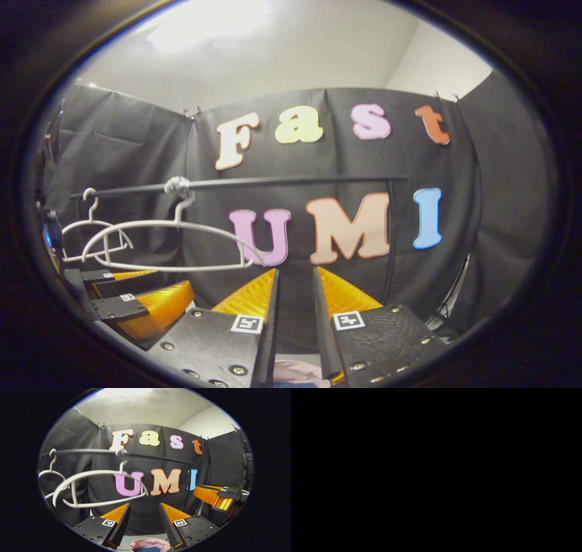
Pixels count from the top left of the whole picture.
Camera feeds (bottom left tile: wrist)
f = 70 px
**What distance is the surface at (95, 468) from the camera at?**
The camera is 26.9 in from the surface at (95, 468).

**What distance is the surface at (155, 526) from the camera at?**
The camera is 25.4 in from the surface at (155, 526).

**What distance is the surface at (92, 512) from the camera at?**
The camera is 24.0 in from the surface at (92, 512).

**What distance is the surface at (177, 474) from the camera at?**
The camera is 27.1 in from the surface at (177, 474).

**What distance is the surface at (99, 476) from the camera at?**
The camera is 26.6 in from the surface at (99, 476).

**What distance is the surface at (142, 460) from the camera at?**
The camera is 26.8 in from the surface at (142, 460).

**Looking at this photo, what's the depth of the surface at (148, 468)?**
26.6 in or so.

